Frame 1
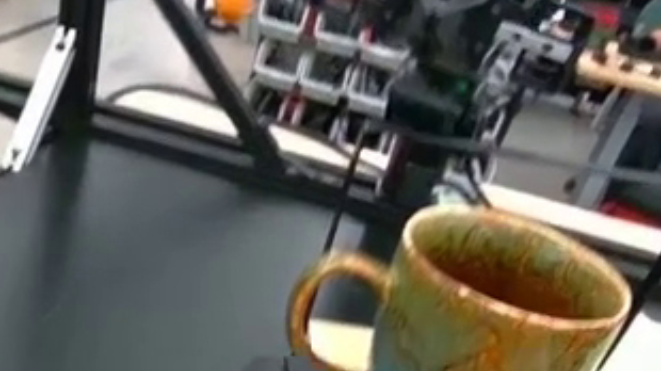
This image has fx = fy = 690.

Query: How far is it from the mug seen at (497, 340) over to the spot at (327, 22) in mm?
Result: Approximately 2200 mm.
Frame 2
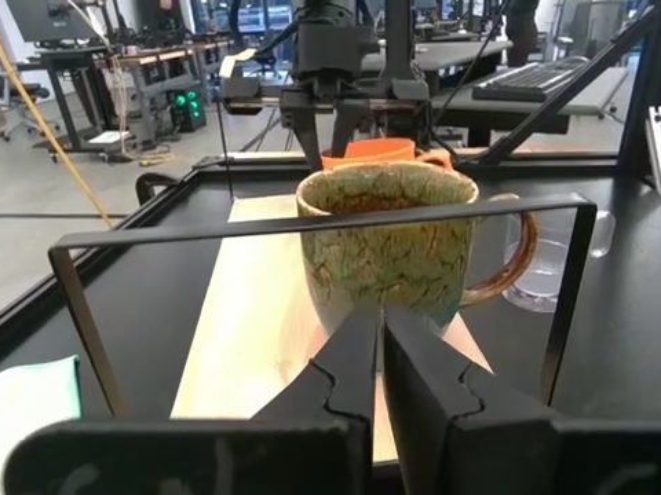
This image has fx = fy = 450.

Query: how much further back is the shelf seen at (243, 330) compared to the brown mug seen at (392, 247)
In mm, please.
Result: Approximately 127 mm.
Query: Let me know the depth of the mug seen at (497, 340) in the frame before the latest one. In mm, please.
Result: Approximately 291 mm.
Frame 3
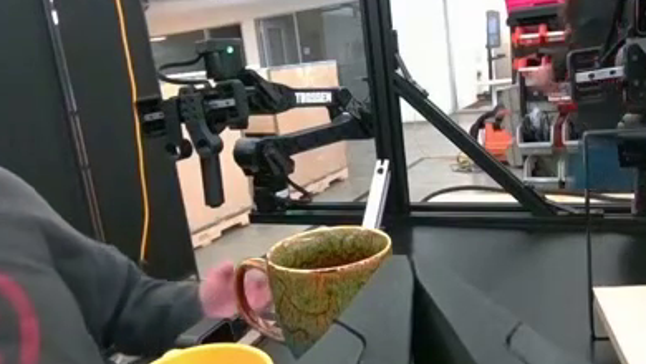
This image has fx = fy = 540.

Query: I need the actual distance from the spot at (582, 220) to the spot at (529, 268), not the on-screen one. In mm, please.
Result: Approximately 157 mm.
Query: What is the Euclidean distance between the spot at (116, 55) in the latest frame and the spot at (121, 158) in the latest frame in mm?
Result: Approximately 521 mm.
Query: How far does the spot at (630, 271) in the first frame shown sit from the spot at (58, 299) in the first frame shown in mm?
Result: Approximately 568 mm.
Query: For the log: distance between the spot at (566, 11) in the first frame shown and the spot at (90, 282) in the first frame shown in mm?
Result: Approximately 375 mm.
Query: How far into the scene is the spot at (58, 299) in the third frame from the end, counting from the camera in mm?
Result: Approximately 458 mm.
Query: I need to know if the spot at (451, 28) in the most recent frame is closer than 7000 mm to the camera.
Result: Yes.
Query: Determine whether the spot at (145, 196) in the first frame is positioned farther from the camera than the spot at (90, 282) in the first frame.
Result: Yes.
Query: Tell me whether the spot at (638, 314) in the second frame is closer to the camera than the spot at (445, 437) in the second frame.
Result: No.
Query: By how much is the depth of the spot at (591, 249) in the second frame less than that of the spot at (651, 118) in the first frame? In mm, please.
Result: 2278 mm.
